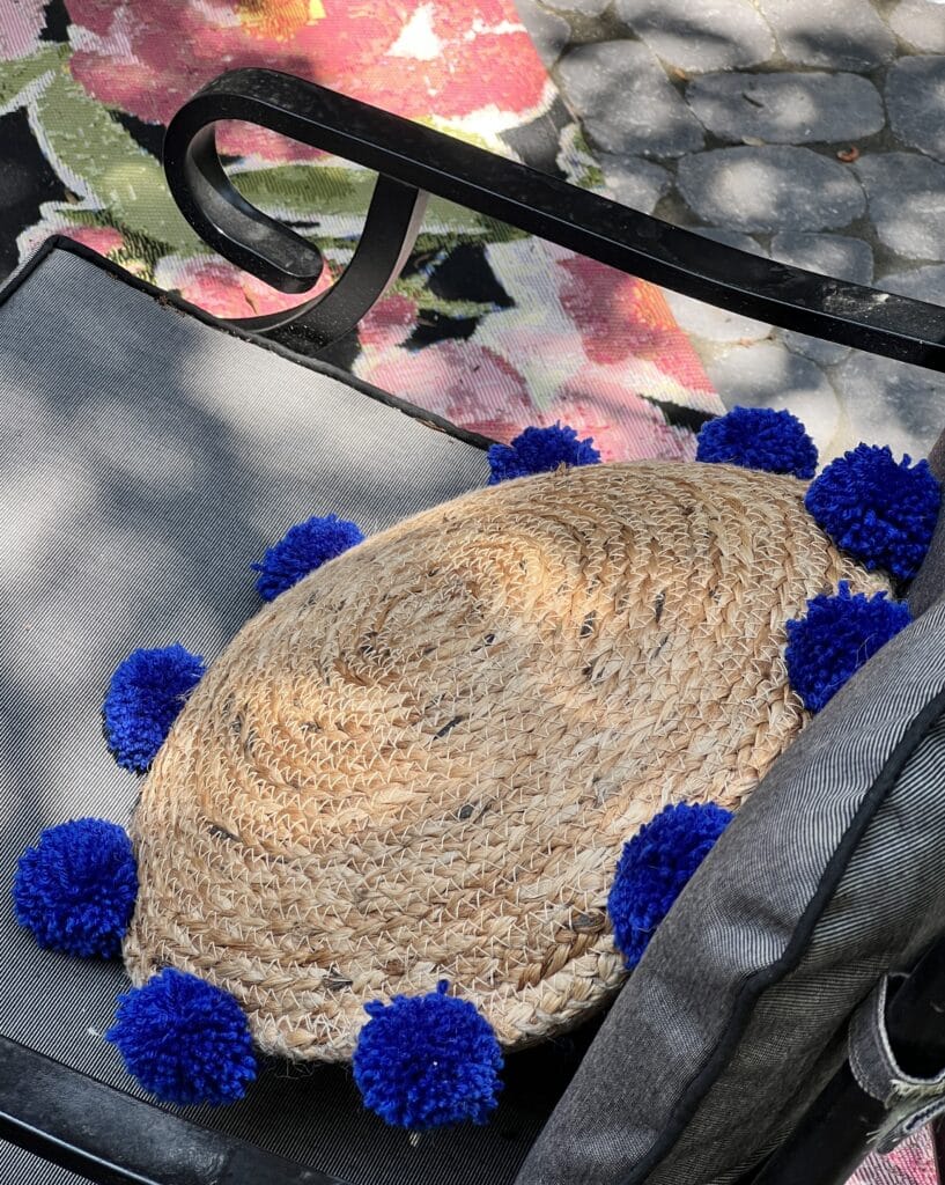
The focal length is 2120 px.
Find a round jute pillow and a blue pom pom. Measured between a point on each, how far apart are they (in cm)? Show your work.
Round jute pillow: at (474, 746), depth ≈ 92.4 cm
Blue pom pom: at (659, 871), depth ≈ 85.6 cm
Gap across the image ≈ 8.7 cm
Depth gap = 92.4 - 85.6 = 6.8 cm
Total distance = √(gap across the image² + depth gap²) = √(8.7² + 6.8²) = 11.0 cm
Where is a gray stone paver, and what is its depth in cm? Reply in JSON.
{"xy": [788, 107], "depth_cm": 178.9}
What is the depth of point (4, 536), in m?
1.119
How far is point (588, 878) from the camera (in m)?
0.890
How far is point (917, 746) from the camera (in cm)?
77.7
